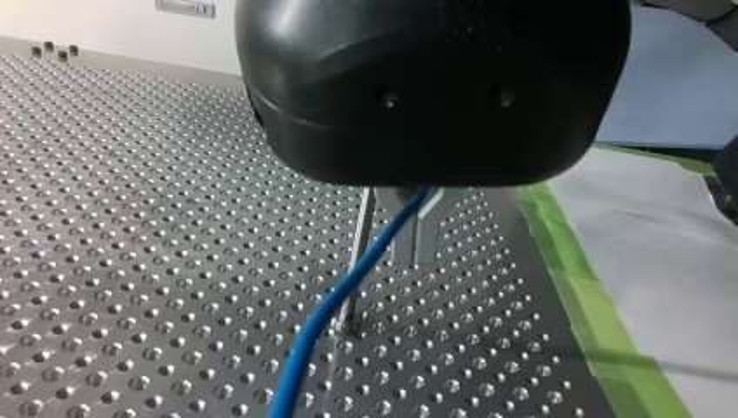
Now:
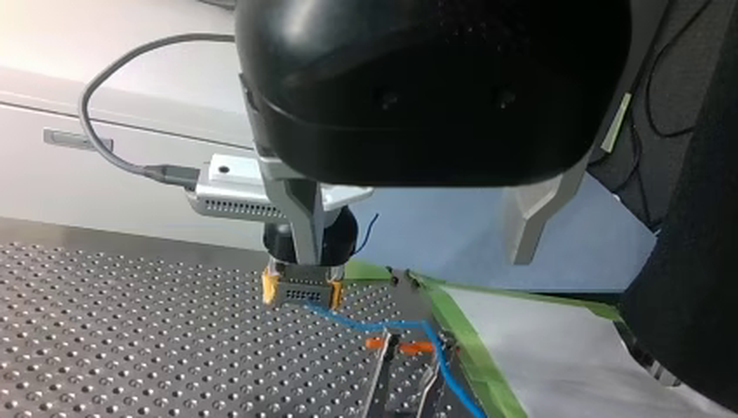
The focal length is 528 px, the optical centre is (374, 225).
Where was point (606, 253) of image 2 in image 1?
[714, 111]
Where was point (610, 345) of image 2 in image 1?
[695, 196]
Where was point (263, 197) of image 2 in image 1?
out of view
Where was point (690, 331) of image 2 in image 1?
out of view
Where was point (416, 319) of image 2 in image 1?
hidden
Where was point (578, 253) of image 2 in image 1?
[681, 110]
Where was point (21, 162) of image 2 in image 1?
[142, 29]
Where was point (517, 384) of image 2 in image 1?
[574, 209]
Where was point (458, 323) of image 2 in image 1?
hidden
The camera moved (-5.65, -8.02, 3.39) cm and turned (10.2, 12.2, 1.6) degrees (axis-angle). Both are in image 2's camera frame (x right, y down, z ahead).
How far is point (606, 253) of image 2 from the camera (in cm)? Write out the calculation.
Match in image 1: (714, 111)
Lens distortion: small
Corrected for the turn = (714, 111) rotated by (-10.2, -12.2, -1.6) degrees = (565, 207)
Shift in y = 207 − 253 = -46 px
Pixels from centre = 207 − 225 = -18 px
Depth = (focal length × move down − pixels from centre × move ahead) / shift = (528 × (-8.02) − (-18) × 3.39) / (-46) = (-4234.56 − (-61.02)) / (-46) = -4173.54 / (-46) = 90.7 cm
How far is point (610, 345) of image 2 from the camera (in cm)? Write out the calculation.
Match in image 1: (695, 196)
Lens distortion: small
Corrected for the turn = (695, 196) rotated by (-10.2, -12.2, -1.6) degrees = (558, 282)
Shift in y = 282 − 345 = -63 px
Pixels from centre = 282 − 225 = 57 px
Depth = (focal length × move down − pixels from centre × move ahead) / shift = (528 × (-8.02) − 57 × 3.39) / (-63) = (-4234.56 − 193.23) / (-63) = -4427.79 / (-63) = 70.3 cm
